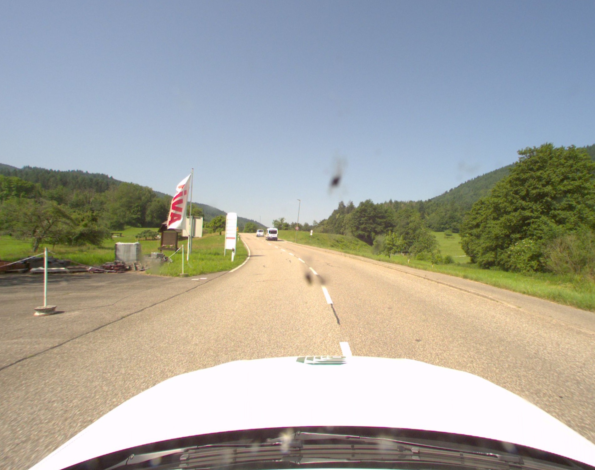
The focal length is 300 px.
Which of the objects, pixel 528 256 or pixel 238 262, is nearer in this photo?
pixel 238 262

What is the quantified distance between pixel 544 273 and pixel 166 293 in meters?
46.1

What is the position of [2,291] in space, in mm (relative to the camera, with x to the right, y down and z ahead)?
(-8483, 1639, 9387)

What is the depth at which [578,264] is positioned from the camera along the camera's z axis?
33206mm

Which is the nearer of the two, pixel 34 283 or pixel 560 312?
pixel 560 312

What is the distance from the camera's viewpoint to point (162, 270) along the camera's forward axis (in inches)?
547

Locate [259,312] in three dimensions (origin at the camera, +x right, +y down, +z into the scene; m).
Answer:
(-0.78, 1.65, 6.57)

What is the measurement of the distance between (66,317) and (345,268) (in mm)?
11440

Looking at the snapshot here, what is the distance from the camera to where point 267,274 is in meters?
13.8

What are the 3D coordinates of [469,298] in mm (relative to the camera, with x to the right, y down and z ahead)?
(4406, 1591, 7476)

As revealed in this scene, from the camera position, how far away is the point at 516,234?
4392 cm

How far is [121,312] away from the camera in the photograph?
265 inches

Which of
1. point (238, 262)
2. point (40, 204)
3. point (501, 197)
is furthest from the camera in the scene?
point (501, 197)

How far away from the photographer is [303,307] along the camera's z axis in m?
6.90

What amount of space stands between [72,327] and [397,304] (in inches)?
253

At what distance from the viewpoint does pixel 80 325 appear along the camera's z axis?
5719mm

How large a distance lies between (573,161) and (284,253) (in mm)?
43426

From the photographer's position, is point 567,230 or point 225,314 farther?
point 567,230

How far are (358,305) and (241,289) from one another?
4069 mm

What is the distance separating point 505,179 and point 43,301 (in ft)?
210

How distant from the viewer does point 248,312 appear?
6631mm

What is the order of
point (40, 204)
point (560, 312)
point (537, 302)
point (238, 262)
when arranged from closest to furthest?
point (560, 312), point (537, 302), point (238, 262), point (40, 204)

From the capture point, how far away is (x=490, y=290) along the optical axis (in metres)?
8.33
